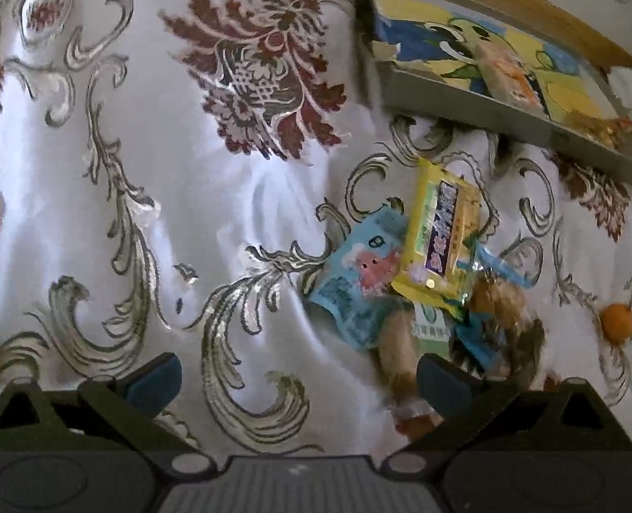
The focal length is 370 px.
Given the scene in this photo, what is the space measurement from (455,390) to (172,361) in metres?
0.10

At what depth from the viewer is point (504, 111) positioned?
0.26 m

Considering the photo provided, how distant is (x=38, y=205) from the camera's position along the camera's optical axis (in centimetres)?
15.6

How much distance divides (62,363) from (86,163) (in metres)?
0.12

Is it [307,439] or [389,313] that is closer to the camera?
[307,439]

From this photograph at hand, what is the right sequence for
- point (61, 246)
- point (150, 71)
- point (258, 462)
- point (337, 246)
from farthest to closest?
point (337, 246) → point (150, 71) → point (61, 246) → point (258, 462)

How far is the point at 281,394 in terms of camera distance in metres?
0.17

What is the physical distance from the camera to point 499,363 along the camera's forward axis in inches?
8.30

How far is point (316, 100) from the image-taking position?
10.54 inches

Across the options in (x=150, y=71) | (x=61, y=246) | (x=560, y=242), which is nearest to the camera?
(x=61, y=246)

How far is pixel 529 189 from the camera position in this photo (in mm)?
263

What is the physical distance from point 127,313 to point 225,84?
0.16 meters

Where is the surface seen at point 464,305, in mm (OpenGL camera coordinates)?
(97, -31, -225)

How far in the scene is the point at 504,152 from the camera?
11.55 inches

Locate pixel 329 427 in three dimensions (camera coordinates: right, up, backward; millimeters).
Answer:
(8, -85, -170)

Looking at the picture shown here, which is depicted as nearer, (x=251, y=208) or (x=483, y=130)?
(x=251, y=208)

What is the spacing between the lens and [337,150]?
27.8 cm

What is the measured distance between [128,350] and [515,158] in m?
0.33

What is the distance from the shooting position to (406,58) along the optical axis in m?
0.31

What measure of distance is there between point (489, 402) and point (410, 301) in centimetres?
12.5

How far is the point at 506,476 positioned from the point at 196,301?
0.16 metres

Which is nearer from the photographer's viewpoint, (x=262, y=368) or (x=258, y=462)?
(x=258, y=462)

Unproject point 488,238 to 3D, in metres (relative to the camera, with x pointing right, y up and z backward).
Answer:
(0.123, 0.013, -0.242)
